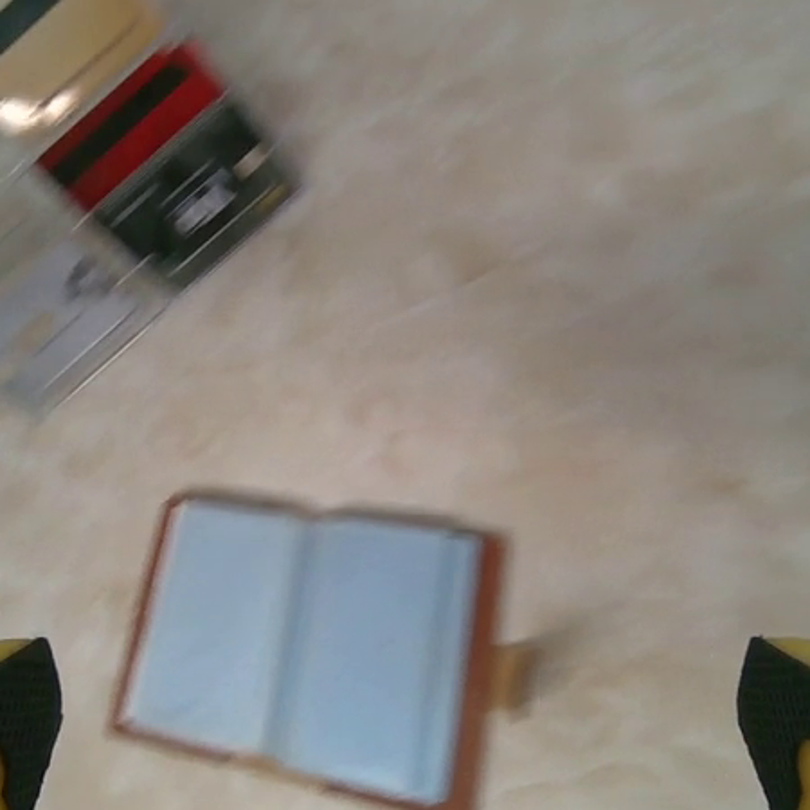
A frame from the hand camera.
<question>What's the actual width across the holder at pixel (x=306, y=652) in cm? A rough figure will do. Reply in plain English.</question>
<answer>The estimated width of the holder at pixel (x=306, y=652) is 10 centimetres.</answer>
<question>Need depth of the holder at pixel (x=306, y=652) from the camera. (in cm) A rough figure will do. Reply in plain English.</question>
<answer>The distance between the lens and the holder at pixel (x=306, y=652) is 28 centimetres.</answer>
